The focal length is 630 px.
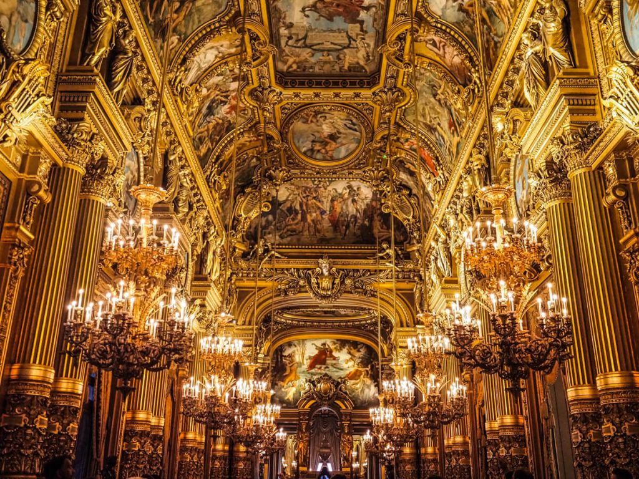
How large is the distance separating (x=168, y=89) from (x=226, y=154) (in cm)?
531

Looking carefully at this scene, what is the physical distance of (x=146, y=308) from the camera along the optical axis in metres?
7.10

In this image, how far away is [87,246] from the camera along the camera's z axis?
8.62 metres

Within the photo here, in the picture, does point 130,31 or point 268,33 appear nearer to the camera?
point 130,31

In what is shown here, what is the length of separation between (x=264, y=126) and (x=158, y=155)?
620 centimetres

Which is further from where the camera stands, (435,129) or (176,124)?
(435,129)

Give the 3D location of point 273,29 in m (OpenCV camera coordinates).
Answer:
(-1.10, -4.98, 14.88)

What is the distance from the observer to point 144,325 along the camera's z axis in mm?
7047

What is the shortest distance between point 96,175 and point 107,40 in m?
2.01

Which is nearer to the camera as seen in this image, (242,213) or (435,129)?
(435,129)

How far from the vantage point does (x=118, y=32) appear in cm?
996

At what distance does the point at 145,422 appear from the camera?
12.1 meters

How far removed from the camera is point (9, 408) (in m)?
7.00

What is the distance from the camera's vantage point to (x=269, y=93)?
1703 centimetres

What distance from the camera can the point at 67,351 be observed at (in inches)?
270

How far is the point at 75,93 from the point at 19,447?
14.9 feet

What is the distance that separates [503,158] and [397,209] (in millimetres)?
9774

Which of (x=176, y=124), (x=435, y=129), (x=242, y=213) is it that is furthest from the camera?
(x=242, y=213)

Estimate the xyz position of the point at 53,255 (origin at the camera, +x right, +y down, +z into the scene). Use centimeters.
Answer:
(-332, 20, 784)

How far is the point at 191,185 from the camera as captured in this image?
15.6 metres

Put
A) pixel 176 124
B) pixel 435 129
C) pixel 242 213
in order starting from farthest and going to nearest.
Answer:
1. pixel 242 213
2. pixel 435 129
3. pixel 176 124

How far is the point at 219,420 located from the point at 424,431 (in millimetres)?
9355

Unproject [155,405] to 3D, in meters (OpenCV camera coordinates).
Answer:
(-3.31, 3.35, 12.70)
